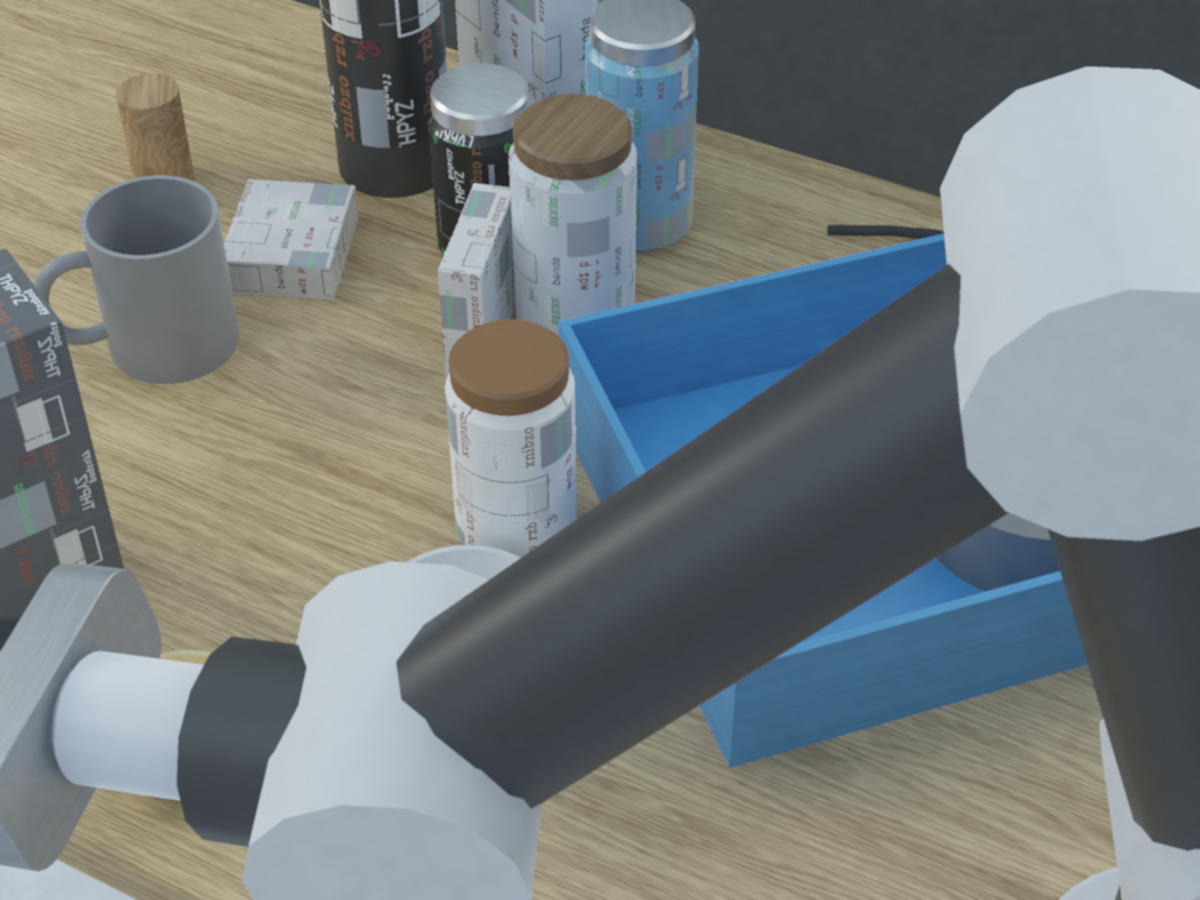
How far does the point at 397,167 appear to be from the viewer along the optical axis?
1267 millimetres

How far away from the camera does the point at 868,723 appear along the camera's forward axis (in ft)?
3.19

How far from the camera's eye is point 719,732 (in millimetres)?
959

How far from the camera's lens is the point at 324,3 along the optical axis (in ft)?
3.94

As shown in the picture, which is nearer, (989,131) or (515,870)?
(989,131)

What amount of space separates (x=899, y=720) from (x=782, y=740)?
64 mm

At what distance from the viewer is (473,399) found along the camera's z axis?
3.178ft

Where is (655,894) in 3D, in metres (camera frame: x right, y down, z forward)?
(0.026, 0.204, 0.906)

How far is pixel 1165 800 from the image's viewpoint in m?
0.70

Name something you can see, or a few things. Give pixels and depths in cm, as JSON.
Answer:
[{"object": "box", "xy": [477, 266], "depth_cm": 110.3}]

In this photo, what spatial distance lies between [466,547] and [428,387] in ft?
0.52

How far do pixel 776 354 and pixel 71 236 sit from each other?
0.46 metres

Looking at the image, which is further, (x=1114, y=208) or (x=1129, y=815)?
(x=1129, y=815)

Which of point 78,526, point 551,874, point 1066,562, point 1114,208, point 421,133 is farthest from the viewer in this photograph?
point 421,133

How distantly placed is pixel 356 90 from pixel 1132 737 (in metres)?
0.72

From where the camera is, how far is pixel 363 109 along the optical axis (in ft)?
4.06

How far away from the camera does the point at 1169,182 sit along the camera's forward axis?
54.4 centimetres

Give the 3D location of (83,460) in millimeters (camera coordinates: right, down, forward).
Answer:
(-250, 5, 956)
